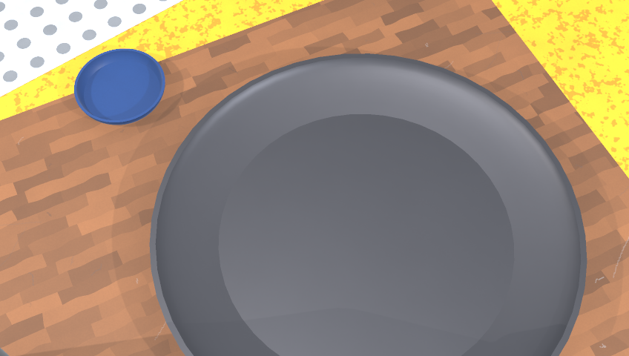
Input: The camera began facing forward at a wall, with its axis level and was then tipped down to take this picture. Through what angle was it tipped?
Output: 61°.
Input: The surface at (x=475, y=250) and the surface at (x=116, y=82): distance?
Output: 0.229 metres.
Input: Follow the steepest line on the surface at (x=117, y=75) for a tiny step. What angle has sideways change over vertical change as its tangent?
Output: 90°.
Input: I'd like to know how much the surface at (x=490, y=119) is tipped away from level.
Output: 23°.
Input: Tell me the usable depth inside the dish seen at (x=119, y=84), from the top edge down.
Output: 0.007 metres.
